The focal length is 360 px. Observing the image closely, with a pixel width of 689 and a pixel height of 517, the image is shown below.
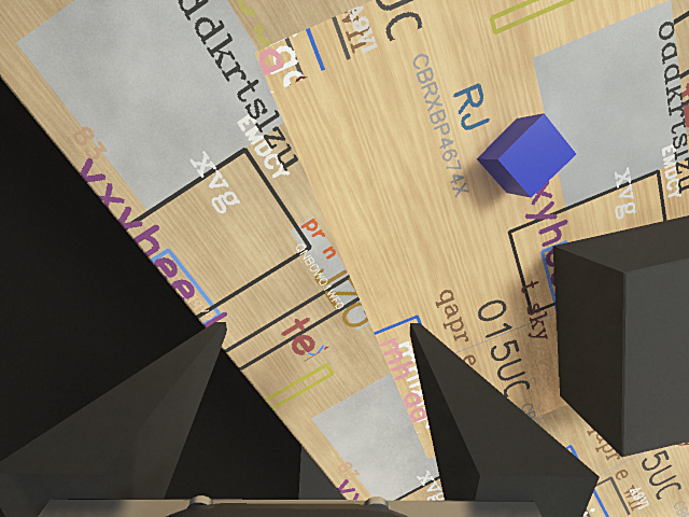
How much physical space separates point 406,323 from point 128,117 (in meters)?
0.205

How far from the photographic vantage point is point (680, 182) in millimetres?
231

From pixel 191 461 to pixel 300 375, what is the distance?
0.441 meters

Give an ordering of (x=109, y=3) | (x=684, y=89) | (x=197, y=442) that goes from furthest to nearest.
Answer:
(x=197, y=442) > (x=684, y=89) > (x=109, y=3)

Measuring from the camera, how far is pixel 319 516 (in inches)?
2.53

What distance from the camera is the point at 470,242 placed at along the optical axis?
232 millimetres

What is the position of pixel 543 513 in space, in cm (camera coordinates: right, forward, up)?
(4.4, 8.0, -5.6)

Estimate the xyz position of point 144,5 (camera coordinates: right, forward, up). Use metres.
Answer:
(-0.102, 0.185, 0.129)

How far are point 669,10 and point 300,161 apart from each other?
22.3 centimetres

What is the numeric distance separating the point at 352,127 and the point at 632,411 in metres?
0.226

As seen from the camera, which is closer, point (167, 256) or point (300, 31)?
point (300, 31)

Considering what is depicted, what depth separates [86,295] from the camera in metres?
0.554

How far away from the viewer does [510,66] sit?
205 mm

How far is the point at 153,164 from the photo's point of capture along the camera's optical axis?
0.675 ft

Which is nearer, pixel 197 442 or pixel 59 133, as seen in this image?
pixel 59 133

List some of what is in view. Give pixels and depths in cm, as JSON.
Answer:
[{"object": "block", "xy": [526, 155], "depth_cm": 19.2}]

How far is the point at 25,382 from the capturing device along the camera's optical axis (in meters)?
0.407

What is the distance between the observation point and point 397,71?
0.202 meters
